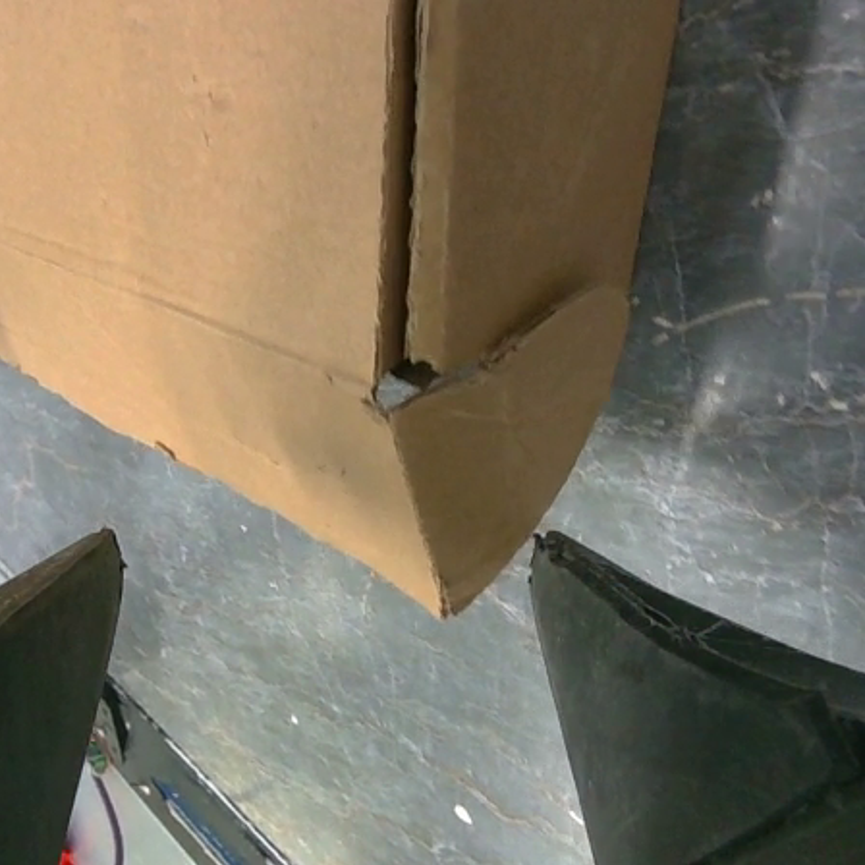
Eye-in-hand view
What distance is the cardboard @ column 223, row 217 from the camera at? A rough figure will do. ~138 millimetres
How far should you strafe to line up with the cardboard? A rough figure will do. left: 18 millimetres
